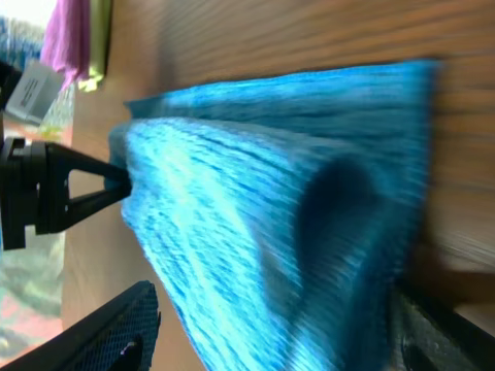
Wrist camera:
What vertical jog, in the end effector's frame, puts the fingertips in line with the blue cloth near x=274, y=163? up: 0.034 m
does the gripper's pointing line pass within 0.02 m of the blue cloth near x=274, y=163 no
